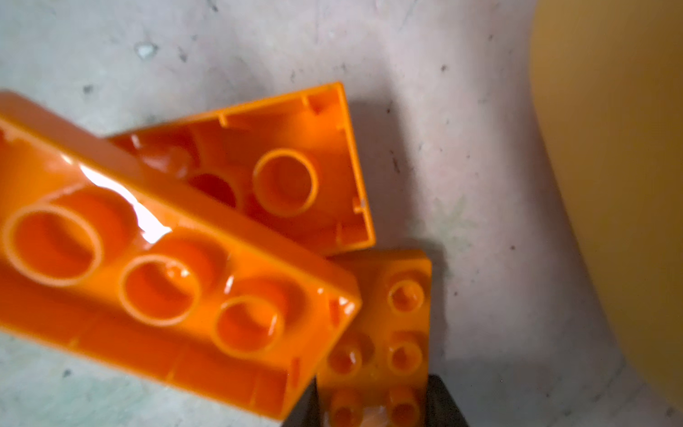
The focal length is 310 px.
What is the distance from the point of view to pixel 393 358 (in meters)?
0.081

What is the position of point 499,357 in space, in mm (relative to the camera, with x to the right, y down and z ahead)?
(52, 44, 96)

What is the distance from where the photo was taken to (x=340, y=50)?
8.0 centimetres

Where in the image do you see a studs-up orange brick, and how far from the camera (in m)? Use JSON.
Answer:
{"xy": [389, 310], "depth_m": 0.080}

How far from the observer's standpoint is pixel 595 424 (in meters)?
0.100

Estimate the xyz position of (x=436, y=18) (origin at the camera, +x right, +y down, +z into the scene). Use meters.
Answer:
(0.025, -0.048, 0.079)

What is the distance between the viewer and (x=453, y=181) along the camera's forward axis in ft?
0.281

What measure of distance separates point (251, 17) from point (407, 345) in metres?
0.088

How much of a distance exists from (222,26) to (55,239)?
0.057 m

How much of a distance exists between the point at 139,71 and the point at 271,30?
34 millimetres

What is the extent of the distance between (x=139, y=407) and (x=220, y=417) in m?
0.024

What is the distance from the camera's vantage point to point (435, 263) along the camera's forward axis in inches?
3.54

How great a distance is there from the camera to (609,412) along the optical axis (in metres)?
0.100

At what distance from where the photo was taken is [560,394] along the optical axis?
0.322ft

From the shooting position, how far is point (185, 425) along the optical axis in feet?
0.328
